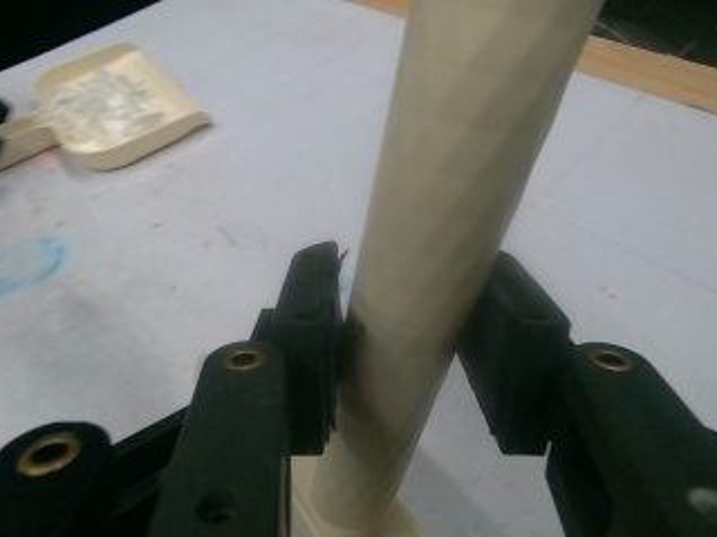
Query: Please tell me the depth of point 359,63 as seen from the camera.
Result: 42.8 cm
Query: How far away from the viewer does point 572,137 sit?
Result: 33.3 cm
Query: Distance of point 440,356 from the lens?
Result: 9.0 cm
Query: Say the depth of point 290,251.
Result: 29.2 cm
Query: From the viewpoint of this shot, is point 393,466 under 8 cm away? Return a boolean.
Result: False
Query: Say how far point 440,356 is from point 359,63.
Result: 39.2 cm
